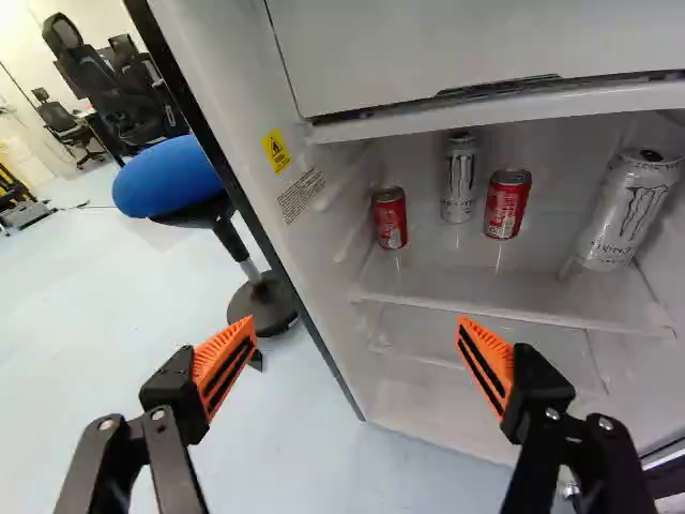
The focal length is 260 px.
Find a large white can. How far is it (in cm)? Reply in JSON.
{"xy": [630, 209], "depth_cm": 28.4}
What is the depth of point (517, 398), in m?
0.112
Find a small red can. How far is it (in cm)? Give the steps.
Position in the image: (391, 220)
Edges: (387, 189), (392, 250)
Size in the image = √((392 − 387)² + (250 − 189)²) = 61 px
True size ≈ 10.8 cm
Depth = focal length × true size / size in the image = 260 × 10.8 / 61 = 46.0 cm
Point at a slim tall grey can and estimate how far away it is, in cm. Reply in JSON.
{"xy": [459, 177], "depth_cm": 42.9}
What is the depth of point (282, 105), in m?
0.234
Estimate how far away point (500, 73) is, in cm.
17.9
